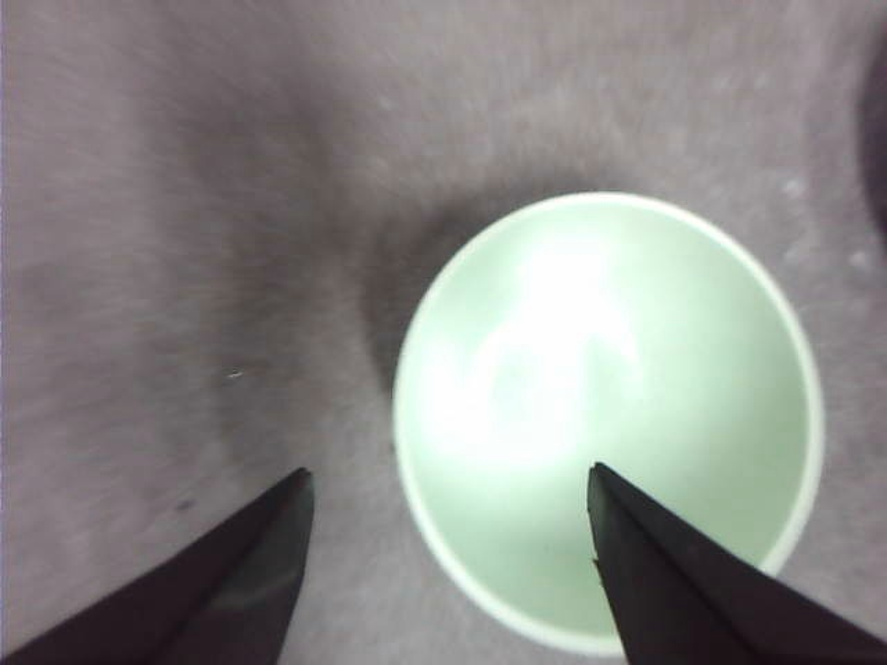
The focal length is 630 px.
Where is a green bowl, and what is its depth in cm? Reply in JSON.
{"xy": [602, 329], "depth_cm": 24.6}
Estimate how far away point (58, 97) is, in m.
0.232
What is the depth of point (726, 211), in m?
0.272
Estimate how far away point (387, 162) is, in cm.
24.9
